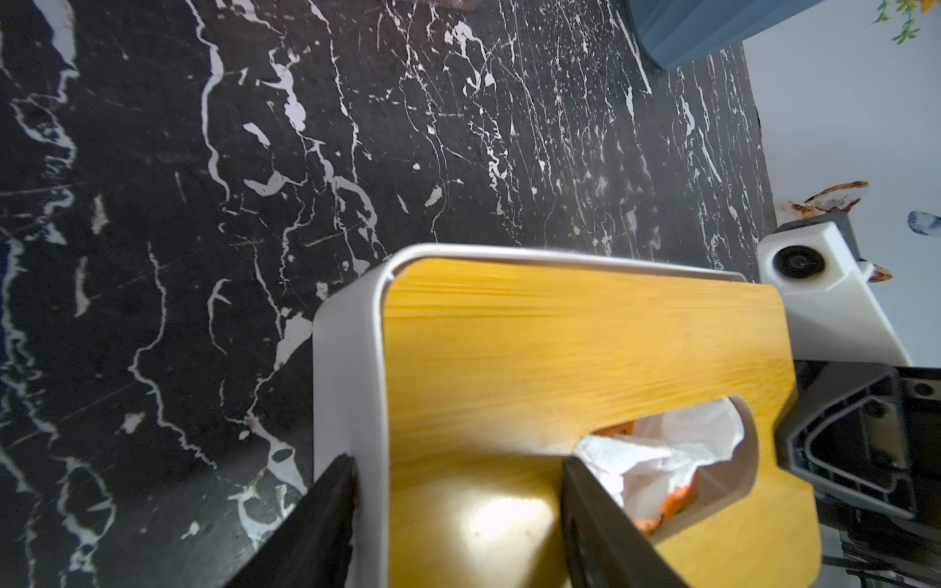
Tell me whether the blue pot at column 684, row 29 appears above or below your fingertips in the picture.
In the picture, the blue pot at column 684, row 29 is above the fingertips.
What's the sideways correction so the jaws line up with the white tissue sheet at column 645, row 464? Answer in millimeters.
Laterally, the white tissue sheet at column 645, row 464 lies away from the gripper tips by 60 mm to the right.
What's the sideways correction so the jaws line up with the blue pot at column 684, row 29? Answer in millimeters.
Laterally, the blue pot at column 684, row 29 lies away from the gripper tips by 201 mm to the right.
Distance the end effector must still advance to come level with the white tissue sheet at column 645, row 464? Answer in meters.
The along-axis distance from the fingertips to the white tissue sheet at column 645, row 464 works out to 0.008 m.
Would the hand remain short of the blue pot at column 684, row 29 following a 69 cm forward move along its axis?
No
